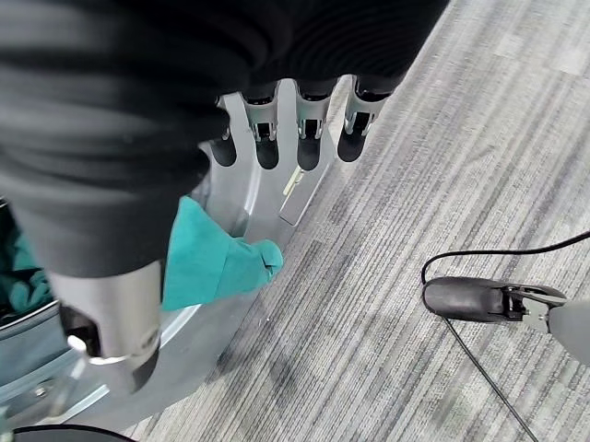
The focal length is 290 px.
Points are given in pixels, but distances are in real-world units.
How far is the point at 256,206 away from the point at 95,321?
316mm

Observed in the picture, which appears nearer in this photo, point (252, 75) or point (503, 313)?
point (252, 75)

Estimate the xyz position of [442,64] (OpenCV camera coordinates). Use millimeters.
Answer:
(294, -311, 537)

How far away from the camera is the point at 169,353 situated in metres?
0.371

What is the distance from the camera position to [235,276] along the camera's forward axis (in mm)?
310

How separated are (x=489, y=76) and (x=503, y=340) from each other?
436 millimetres

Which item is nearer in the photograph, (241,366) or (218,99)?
(218,99)

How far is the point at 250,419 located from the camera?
52.9 cm

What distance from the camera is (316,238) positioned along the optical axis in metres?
0.548

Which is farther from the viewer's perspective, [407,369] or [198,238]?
[407,369]

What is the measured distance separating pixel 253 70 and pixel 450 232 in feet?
1.635

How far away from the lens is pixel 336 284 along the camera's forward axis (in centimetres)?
52.0

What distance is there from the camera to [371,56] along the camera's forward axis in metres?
0.080

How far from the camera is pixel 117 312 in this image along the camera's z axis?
7.5cm

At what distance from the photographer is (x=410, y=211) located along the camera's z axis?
502 mm

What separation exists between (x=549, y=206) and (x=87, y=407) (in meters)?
0.657

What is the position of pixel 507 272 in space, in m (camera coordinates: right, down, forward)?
(0.344, 0.057, 0.447)

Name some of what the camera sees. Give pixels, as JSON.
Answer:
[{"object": "teal garment", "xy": [217, 263]}]
